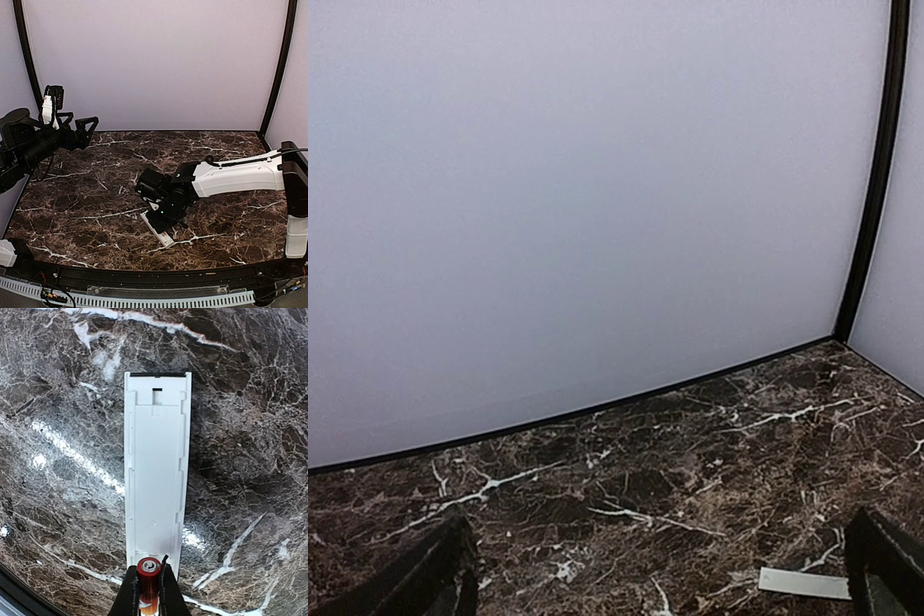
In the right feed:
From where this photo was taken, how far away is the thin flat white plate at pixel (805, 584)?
40.8 cm.

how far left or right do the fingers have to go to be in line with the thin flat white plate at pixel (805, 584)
Right 16.7 cm.

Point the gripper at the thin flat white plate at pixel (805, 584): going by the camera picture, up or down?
Down.

